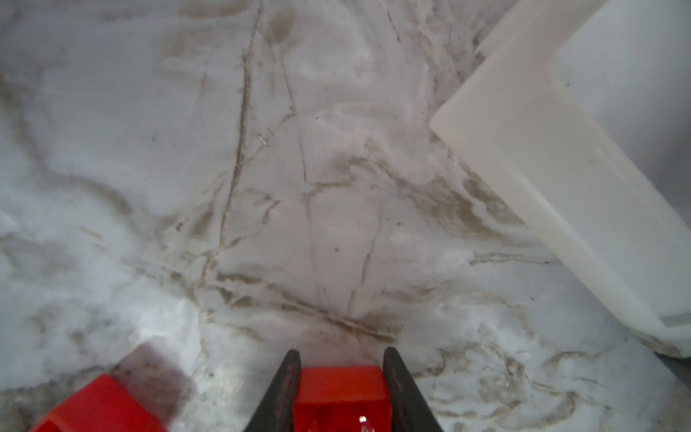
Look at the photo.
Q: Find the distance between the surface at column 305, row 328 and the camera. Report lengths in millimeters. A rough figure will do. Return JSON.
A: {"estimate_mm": 100}
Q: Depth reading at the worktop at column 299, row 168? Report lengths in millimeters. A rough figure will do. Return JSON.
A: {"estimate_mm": 98}
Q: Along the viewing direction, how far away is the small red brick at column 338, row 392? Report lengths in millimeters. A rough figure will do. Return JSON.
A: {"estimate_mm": 80}
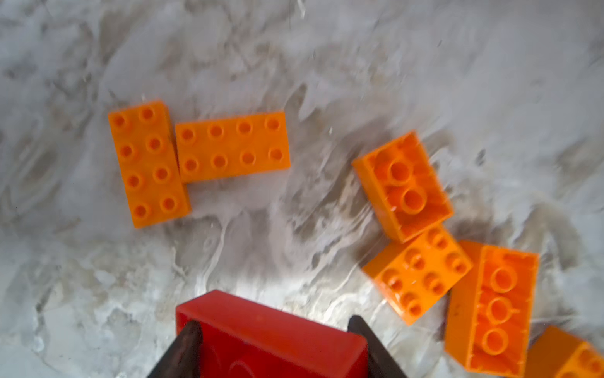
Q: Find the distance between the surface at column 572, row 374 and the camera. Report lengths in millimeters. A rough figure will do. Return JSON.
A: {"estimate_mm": 164}
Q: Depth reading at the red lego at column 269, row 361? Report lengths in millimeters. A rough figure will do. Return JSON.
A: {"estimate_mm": 69}
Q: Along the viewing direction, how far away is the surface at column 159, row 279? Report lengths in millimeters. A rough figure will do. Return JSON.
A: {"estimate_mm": 148}
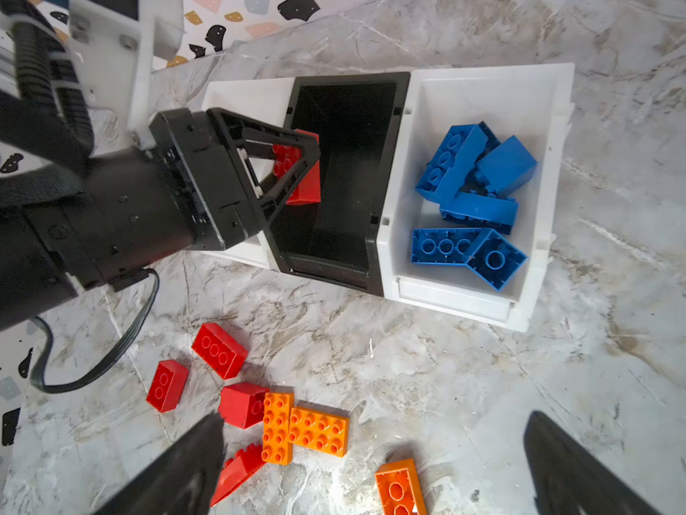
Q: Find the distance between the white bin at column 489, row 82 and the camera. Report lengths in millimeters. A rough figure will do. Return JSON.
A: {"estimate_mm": 225}
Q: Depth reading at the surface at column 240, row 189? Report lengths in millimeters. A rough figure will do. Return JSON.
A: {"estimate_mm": 172}
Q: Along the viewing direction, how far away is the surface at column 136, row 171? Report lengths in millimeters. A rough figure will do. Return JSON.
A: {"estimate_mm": 164}
